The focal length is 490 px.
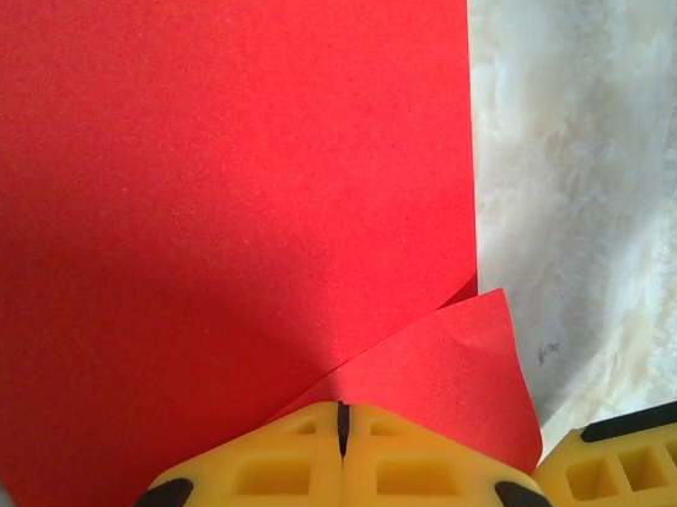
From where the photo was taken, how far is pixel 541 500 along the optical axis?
60mm

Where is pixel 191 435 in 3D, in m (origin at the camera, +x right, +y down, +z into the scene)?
(-0.023, 0.028, 0.075)

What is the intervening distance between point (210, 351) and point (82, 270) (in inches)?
0.91

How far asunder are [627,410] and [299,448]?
226mm

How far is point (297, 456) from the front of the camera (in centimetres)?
7.1

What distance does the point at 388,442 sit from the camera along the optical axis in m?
0.074

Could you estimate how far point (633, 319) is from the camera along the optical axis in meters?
0.220

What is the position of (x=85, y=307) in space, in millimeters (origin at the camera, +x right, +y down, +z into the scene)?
(-33, 7, 62)

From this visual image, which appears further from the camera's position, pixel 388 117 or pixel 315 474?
pixel 388 117

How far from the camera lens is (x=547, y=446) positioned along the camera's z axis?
17.4 cm

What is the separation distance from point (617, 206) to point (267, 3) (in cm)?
16.4

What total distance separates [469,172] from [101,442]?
0.092 metres

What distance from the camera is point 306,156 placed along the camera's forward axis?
0.082 metres

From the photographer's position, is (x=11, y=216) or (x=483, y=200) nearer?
(x=11, y=216)

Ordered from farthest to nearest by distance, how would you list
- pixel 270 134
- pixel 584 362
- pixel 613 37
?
pixel 584 362
pixel 613 37
pixel 270 134

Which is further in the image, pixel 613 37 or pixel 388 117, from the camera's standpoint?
pixel 613 37

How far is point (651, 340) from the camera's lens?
24.6 centimetres

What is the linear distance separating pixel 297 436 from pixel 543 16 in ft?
0.398

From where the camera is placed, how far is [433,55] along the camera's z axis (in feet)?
0.326

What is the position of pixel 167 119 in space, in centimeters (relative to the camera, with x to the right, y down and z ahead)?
(-2.3, -1.8, 6.5)

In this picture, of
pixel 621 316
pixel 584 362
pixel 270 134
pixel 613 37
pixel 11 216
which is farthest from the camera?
pixel 621 316

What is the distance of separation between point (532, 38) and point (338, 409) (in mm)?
105

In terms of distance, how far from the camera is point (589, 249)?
0.564 ft
